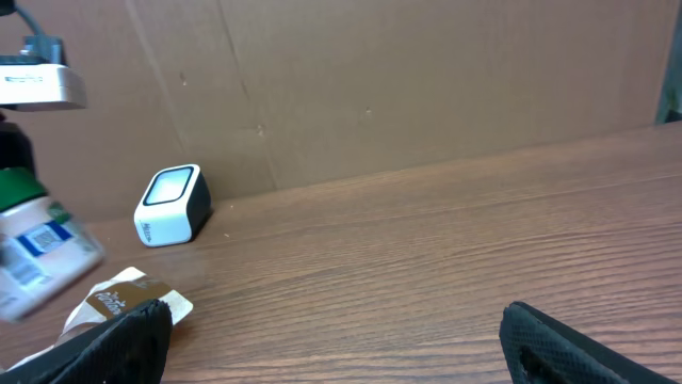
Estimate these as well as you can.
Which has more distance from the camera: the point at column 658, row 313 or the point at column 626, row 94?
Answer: point at column 626, row 94
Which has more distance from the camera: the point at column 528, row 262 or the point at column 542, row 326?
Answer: point at column 528, row 262
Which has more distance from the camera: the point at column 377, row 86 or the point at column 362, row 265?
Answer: point at column 377, row 86
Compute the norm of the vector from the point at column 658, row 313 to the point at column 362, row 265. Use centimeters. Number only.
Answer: 26.2
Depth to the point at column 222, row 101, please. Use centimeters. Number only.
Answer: 59.1
